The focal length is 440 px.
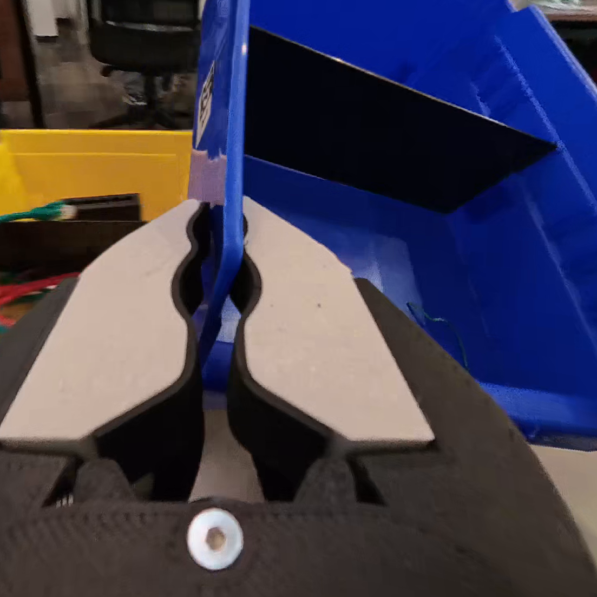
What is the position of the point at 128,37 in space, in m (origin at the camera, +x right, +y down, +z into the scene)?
(-0.747, -1.147, 1.663)

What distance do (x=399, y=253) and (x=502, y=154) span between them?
79 millimetres

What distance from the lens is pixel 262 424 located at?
0.240 ft

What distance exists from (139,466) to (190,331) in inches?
0.92

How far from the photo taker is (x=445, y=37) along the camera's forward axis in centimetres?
32.8

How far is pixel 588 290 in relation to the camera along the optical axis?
244mm

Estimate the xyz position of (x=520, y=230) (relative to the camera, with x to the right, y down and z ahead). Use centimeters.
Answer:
(12.2, -4.3, 27.5)

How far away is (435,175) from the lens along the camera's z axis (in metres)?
0.276

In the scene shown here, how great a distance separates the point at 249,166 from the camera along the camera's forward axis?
0.242m

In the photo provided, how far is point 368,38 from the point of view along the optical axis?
12.57 inches

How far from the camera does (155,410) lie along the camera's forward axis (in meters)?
0.067

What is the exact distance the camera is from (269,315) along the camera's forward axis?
8.5 cm

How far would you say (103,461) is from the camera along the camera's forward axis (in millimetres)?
59

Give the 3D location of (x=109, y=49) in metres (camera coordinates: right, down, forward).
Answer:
(-0.772, -1.017, 1.543)
